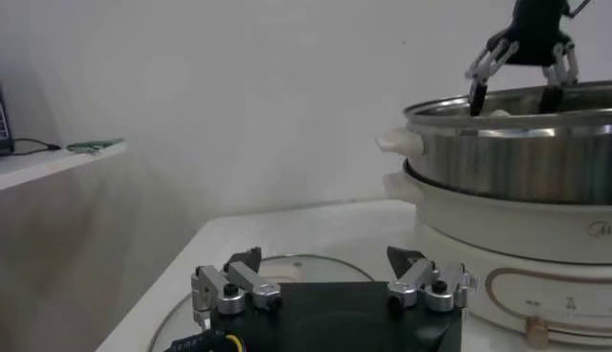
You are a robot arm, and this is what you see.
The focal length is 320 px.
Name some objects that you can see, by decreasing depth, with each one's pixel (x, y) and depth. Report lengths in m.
1. white shelf: [15, 170], 0.418 m
2. glass lid: [179, 323], 0.408 m
3. white electric steamer pot: [519, 196], 0.264 m
4. stainless steel steamer basket: [511, 151], 0.257 m

